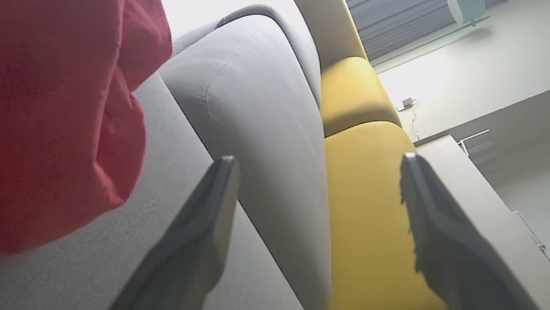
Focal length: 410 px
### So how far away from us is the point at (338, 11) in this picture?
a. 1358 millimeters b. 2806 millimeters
b

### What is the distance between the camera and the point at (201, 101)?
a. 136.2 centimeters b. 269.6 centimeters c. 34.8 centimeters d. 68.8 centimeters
d

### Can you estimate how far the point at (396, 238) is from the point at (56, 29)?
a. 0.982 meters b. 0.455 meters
a

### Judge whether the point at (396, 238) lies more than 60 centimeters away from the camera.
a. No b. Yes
b

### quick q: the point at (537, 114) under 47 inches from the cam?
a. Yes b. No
b

